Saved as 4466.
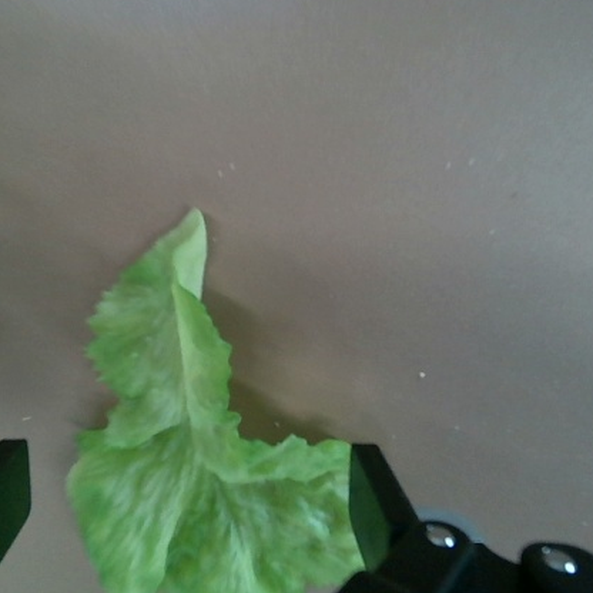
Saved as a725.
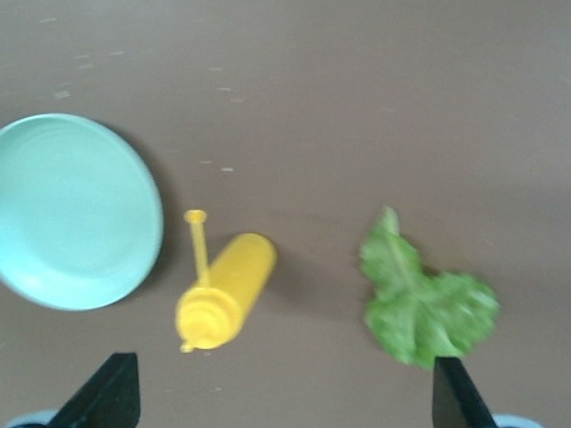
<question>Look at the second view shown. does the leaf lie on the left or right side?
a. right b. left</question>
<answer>a</answer>
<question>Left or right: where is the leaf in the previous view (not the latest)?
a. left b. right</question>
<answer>a</answer>
